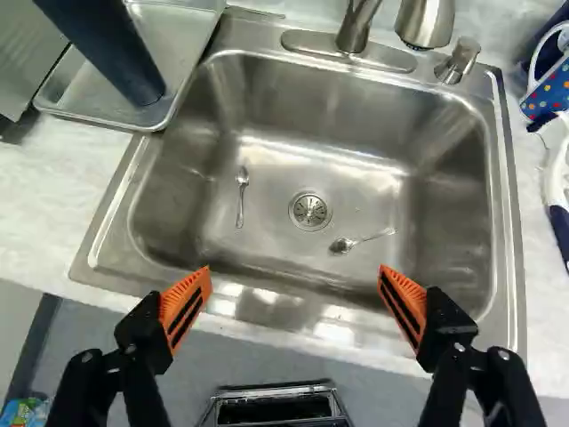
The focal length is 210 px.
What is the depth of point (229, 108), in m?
0.489
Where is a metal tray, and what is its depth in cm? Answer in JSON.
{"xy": [188, 25], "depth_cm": 40.7}
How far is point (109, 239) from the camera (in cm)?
29.9
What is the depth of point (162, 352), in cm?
11.7
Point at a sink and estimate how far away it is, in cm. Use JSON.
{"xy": [311, 107], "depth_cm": 46.8}
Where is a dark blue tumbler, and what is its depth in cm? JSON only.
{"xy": [116, 53], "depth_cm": 27.3}
